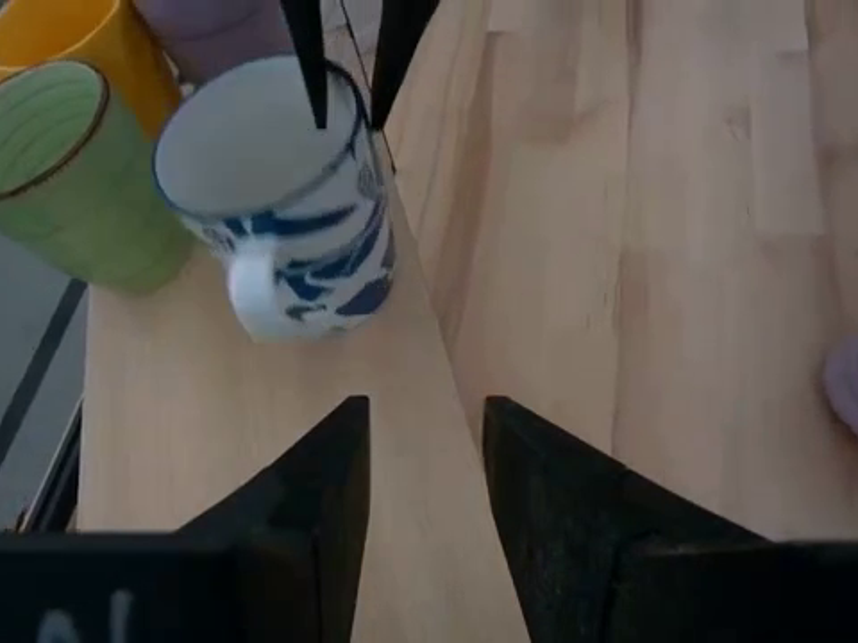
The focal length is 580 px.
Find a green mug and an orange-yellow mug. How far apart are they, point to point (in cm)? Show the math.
Green mug: at (59, 127), depth ~ 29.5 cm
Orange-yellow mug: at (106, 34), depth ~ 30.2 cm
Gap in the image plane ~ 5.5 cm
Depth gap = 30.2 - 29.5 = 0.7 cm
Straight-line distance = sqrt(gap in the image plane**2 + depth gap**2) = sqrt(5.5**2 + 0.7**2) = 5.5 cm
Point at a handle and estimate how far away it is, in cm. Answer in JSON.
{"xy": [249, 259], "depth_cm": 20.9}
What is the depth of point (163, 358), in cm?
30.8
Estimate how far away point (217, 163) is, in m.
0.234
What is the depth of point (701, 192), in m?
0.447
